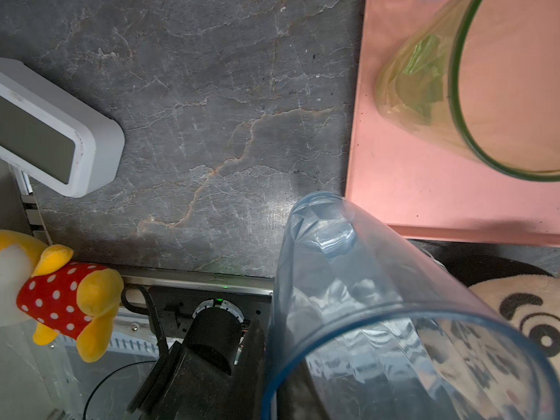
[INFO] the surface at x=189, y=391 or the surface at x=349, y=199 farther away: The surface at x=349, y=199
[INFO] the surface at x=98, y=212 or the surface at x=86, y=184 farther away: The surface at x=98, y=212
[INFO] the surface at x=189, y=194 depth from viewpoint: 262 millimeters
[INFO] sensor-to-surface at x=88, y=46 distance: 217 millimeters
